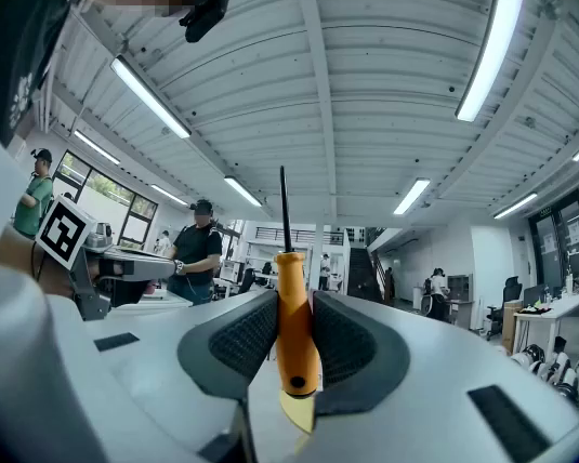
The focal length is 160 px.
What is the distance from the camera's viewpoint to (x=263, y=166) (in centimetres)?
285.8

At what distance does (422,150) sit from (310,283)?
3.78 metres

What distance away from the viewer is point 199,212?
4.946ft

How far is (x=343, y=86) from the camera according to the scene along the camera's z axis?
3.976ft

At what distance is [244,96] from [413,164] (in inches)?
101.28

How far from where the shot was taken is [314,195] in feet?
10.97

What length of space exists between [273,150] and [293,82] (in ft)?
3.94

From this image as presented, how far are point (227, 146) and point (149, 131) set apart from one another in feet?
5.02

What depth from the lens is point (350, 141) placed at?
6.275ft

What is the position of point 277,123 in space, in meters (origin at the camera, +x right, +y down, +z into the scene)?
(-0.161, -1.373, 1.847)

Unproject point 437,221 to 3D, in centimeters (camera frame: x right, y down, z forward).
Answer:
(397.1, -18.1, 351.4)

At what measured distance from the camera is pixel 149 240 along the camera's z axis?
4908 mm

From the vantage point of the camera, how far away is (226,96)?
148.2 centimetres

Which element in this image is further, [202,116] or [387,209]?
[387,209]

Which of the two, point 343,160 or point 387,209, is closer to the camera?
point 343,160

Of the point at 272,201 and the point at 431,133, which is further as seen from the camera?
the point at 272,201

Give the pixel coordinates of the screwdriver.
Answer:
(294, 325)

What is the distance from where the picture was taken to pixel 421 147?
66.23 inches
